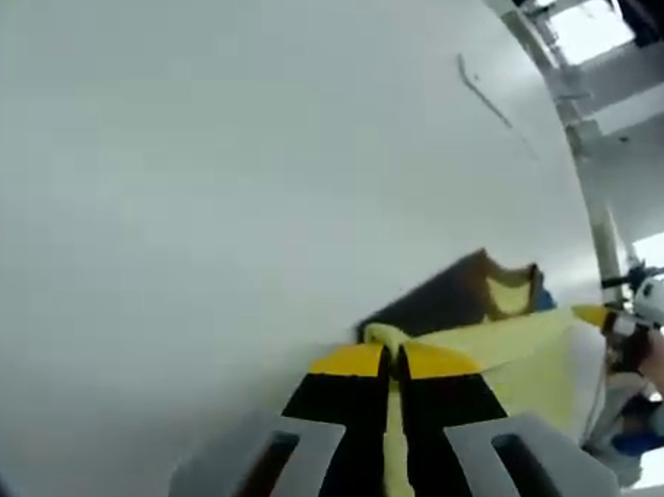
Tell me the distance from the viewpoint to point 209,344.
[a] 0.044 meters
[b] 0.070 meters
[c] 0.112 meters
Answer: [c]
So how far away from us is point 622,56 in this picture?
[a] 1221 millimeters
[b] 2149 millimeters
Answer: [b]
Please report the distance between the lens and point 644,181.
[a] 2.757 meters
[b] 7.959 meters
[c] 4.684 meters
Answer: [a]
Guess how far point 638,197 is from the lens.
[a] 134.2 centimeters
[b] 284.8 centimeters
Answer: [b]
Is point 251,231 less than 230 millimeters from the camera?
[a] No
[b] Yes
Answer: [b]
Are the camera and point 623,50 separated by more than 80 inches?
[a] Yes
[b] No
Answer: [a]
